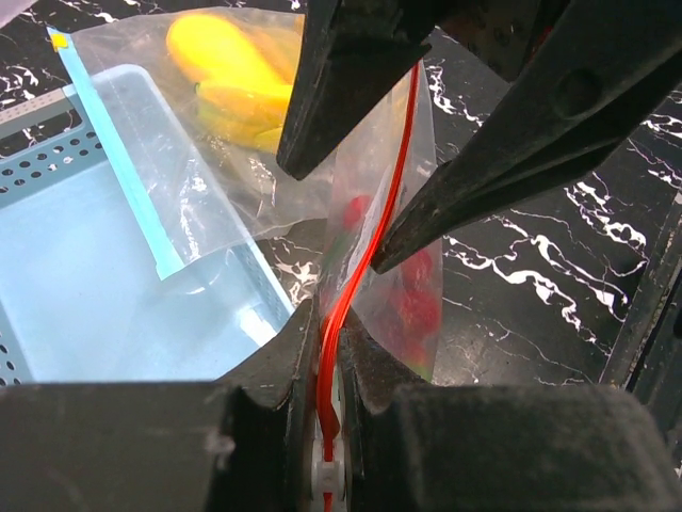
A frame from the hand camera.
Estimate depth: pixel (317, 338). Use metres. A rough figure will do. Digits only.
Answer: 0.11
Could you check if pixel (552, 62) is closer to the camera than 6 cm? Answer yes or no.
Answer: no
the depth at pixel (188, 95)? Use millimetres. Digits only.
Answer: 354
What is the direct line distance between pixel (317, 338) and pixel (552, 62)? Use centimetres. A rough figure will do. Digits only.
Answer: 8
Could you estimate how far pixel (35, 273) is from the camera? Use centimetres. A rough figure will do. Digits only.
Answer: 36
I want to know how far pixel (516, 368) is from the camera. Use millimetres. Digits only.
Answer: 368
